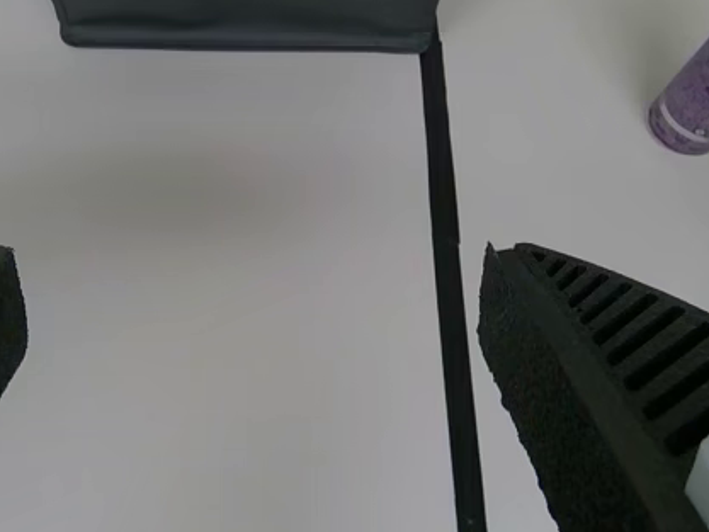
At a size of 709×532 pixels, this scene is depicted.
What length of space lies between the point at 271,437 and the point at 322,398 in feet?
0.131

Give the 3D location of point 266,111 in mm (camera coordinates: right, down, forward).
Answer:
(-68, -119, 502)

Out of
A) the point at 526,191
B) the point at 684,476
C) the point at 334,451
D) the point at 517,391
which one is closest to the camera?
the point at 684,476

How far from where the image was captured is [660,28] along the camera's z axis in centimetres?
56.4

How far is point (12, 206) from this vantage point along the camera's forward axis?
1.497 feet

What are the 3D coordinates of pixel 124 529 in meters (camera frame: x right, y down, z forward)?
(-0.135, 0.155, 0.391)

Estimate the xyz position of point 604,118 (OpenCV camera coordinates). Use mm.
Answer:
(193, -115, 526)

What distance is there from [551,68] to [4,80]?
0.435m

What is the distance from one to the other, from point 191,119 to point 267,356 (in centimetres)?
19.1

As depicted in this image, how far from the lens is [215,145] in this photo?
487mm

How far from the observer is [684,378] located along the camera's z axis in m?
0.082

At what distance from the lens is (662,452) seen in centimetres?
7.3

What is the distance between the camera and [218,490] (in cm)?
40.4

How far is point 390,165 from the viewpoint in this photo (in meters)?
0.494

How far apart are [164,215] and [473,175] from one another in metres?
0.226

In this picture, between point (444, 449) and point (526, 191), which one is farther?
point (526, 191)

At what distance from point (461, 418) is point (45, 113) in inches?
14.69

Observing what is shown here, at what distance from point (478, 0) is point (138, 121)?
30.0 centimetres

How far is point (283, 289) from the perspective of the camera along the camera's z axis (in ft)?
1.485

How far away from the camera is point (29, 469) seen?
39.8 cm

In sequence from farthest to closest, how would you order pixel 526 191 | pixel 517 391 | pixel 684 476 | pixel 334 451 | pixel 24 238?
pixel 526 191 → pixel 24 238 → pixel 334 451 → pixel 517 391 → pixel 684 476

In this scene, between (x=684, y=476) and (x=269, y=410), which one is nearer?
(x=684, y=476)
